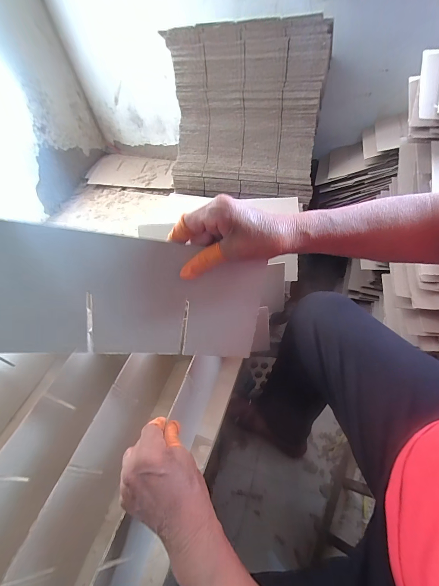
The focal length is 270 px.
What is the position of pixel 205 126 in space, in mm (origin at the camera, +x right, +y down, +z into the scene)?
(-30, -445, 771)

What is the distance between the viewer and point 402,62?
642 millimetres

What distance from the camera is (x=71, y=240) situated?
26.5cm

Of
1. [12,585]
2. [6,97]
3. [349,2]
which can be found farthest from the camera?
[6,97]

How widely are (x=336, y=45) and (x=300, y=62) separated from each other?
82 millimetres

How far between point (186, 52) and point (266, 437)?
94.8 centimetres

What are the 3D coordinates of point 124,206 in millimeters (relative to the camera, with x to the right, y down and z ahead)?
(-282, -257, 872)

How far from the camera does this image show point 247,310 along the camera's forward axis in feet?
1.056

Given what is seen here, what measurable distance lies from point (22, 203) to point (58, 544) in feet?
2.675

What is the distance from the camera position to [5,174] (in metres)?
0.769

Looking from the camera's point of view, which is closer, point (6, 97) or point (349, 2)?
point (349, 2)

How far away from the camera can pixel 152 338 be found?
0.318 meters

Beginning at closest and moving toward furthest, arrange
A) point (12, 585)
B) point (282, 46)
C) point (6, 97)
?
point (12, 585), point (282, 46), point (6, 97)

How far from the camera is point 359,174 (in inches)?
26.95

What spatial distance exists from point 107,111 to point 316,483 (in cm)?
126.2

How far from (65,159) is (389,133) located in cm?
91.6

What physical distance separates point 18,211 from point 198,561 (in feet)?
2.978

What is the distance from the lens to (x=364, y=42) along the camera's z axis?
603 millimetres

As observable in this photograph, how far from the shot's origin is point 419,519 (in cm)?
20.7

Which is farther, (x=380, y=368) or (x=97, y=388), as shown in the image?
(x=97, y=388)

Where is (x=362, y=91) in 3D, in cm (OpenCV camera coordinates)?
(37.8, -51.8, 70.2)

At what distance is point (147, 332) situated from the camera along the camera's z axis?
315 millimetres

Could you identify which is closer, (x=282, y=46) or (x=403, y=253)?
(x=403, y=253)
